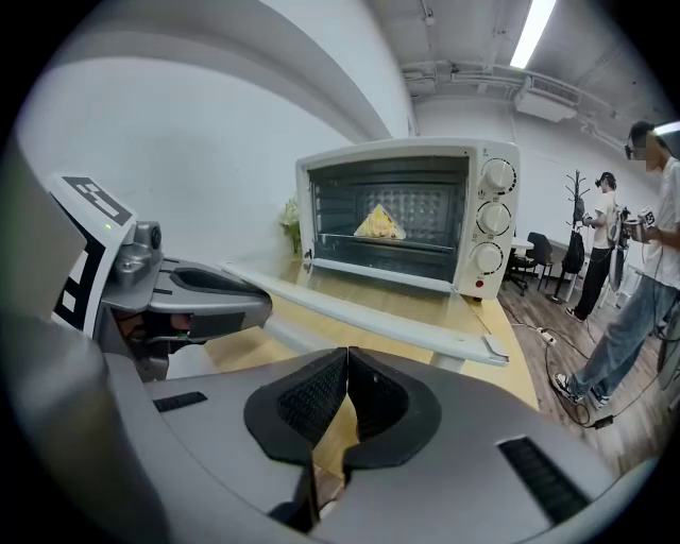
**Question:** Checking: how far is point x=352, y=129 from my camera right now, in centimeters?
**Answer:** 77.5 cm

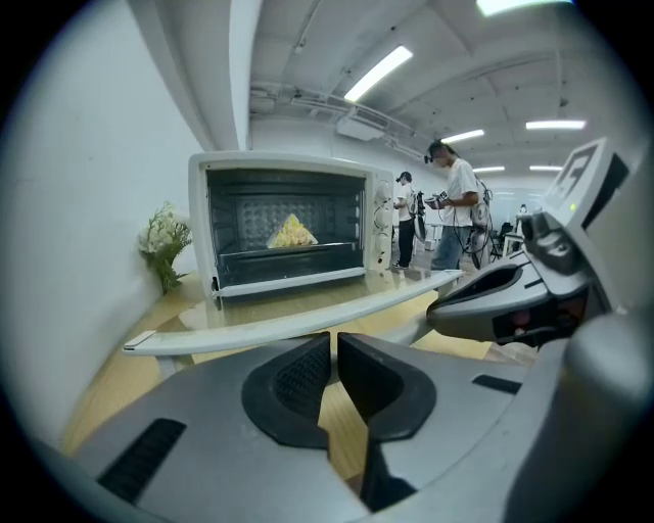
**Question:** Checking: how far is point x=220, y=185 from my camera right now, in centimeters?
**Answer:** 23.4 cm

